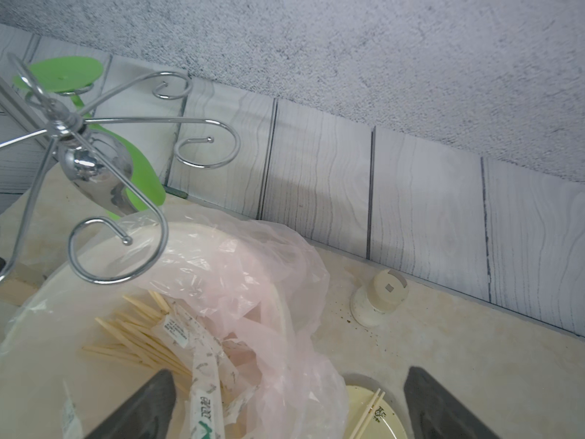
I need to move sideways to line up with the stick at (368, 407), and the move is 4.3 in to the right.
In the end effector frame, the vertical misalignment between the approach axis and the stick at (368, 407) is 11.0 in down.
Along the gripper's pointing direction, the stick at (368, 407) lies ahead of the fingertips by 6.0 in.
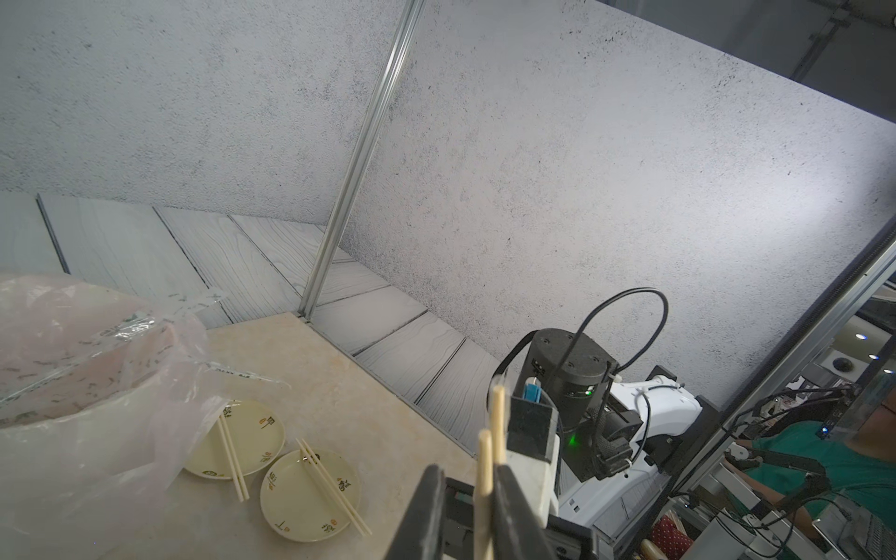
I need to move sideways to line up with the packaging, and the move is 10.7 in to the left.
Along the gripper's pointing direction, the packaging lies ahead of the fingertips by 4.8 in.
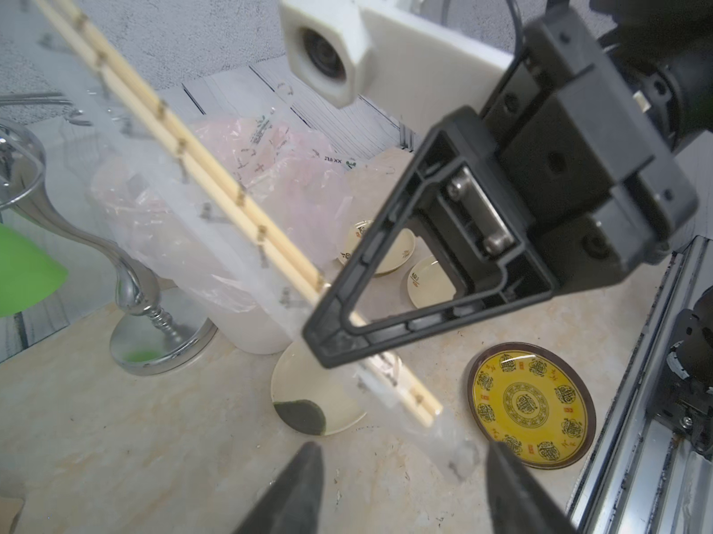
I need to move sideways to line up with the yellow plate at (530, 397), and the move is 6.6 in to the right.
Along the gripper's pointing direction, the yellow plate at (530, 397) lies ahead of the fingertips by 8.4 in.
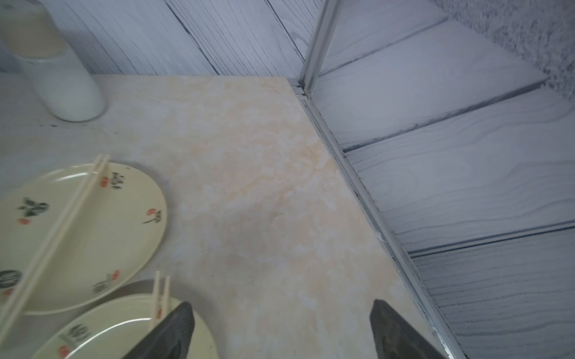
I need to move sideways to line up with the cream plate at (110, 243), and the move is 7.3 in to the left.
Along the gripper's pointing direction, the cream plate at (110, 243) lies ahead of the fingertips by 4.1 in.
